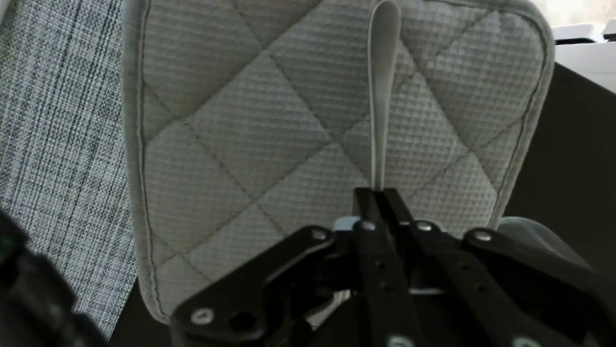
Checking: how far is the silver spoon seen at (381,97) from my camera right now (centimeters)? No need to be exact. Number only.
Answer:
16
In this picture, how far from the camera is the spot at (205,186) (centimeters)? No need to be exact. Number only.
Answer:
17
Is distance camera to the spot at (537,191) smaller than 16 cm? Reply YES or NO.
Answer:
NO
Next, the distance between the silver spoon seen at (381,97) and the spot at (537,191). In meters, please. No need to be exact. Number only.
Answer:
0.24
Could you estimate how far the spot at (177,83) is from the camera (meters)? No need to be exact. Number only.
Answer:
0.16
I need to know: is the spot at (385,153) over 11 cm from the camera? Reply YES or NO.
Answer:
YES
